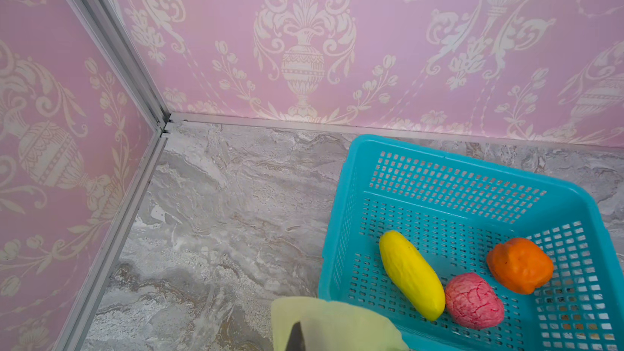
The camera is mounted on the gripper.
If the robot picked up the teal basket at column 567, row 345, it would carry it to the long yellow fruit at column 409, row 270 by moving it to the left in the frame.
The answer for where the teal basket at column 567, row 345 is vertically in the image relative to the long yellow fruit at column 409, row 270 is down.
